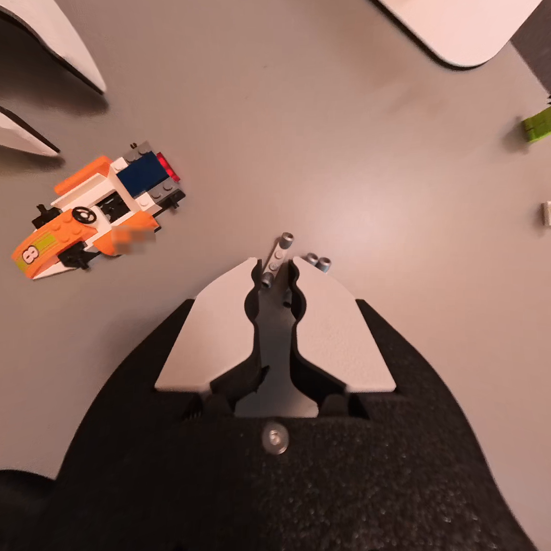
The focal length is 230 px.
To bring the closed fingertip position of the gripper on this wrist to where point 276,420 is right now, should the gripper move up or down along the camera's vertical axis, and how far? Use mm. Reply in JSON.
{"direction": "down", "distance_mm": 41}

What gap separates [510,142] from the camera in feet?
0.514

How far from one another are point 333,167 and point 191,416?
6.06 inches

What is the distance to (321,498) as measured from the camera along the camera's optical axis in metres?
0.041

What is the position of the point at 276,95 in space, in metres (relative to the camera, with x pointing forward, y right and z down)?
(0.149, 0.000, -0.116)

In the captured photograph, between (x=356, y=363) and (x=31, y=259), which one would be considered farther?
(x=31, y=259)

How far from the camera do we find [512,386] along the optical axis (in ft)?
0.527

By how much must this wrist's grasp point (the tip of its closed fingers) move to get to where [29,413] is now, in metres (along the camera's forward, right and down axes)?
(0.001, -0.154, 0.095)

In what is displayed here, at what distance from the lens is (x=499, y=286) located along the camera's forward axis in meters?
0.159

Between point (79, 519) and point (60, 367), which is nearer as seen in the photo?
point (79, 519)

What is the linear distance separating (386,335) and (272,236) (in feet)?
0.310

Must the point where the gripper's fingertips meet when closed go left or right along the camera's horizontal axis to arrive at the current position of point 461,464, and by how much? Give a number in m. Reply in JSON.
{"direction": "right", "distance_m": 0.039}

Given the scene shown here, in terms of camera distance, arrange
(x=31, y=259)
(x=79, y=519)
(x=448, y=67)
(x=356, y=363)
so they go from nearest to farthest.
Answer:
(x=79, y=519)
(x=356, y=363)
(x=31, y=259)
(x=448, y=67)

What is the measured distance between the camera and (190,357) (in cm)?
7.1

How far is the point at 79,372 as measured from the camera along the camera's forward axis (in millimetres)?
146

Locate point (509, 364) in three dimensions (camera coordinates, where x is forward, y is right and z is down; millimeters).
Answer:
(160, 162, 62)

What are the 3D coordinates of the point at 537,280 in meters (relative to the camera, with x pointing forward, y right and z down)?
(0.160, 0.181, 0.004)

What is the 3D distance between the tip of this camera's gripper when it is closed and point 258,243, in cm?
1.8

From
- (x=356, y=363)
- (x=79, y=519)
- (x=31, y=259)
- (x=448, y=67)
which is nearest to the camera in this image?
(x=79, y=519)

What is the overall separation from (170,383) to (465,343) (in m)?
0.185

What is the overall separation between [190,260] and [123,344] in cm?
6.8

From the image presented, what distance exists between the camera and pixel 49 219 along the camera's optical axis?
133 mm

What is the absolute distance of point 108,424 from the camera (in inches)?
2.17

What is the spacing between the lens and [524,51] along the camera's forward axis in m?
0.156

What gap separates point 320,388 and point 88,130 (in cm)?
19.4

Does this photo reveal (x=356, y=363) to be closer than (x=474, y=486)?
No

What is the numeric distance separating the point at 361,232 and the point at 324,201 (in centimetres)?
3.2
